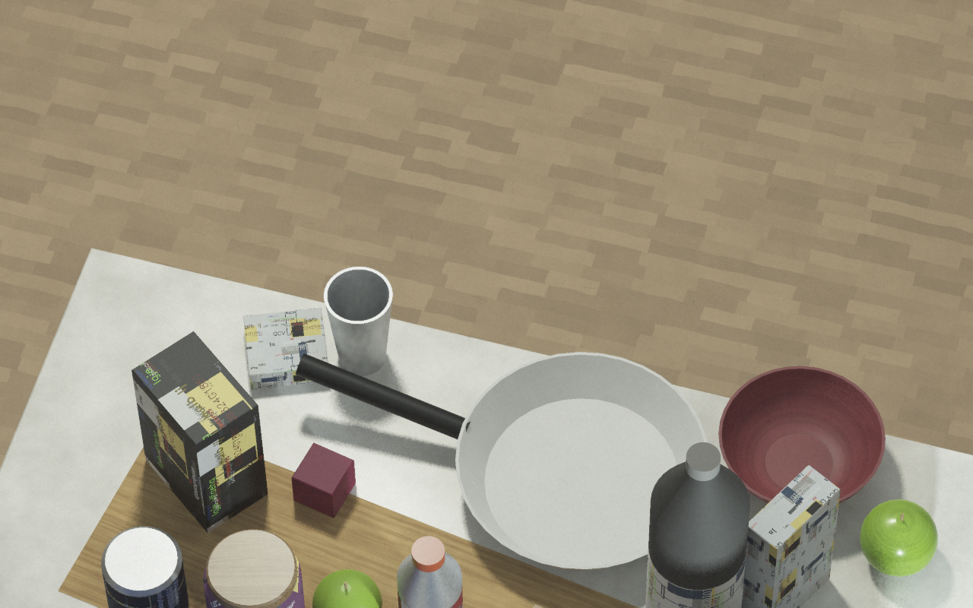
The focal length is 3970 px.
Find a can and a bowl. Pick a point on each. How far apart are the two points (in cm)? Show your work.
Can: at (144, 570), depth: about 361.1 cm
Bowl: at (801, 431), depth: about 381.0 cm
Difference in the image plane: about 62.6 cm
Depth difference = 381.0 - 361.1 = 19.9 cm
Straight-line distance = sqrt(difference in the image plane^2 + depth difference^2) = sqrt(62.6^2 + 19.9^2) = 65.7 cm
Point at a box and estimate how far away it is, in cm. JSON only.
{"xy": [201, 432], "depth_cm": 363.2}
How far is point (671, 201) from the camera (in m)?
5.02
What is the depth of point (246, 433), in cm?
367.1
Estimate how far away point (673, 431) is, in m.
3.80
